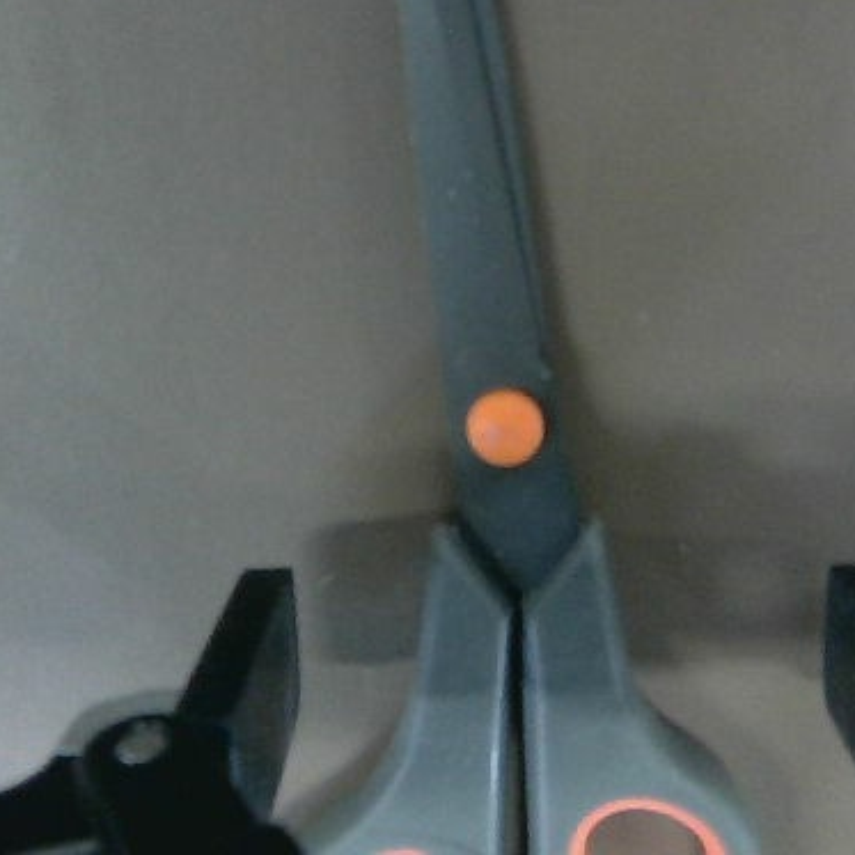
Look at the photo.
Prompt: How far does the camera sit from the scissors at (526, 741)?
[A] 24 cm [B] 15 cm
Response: B

